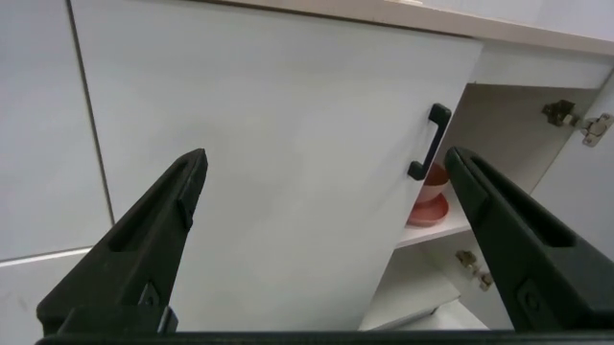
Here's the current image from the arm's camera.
If you measured straight from pixel (263, 106) to pixel (197, 122) with a ruler, what would you get?
Roughly 0.06 m.

If you measured straight from pixel (147, 68) to pixel (488, 91) with a ruler, what would you get?
Roughly 0.74 m.

If you measured straight from pixel (504, 116) to pixel (358, 242) with a ruler, what would you get?
Roughly 0.50 m.

Quick one: depth of pixel (474, 26)?
Roughly 0.31 m.

depth from camera for pixel (197, 122)
Roughly 0.25 m.

Where along the depth axis is pixel (488, 91), counting from the camera?
Roughly 0.72 m.

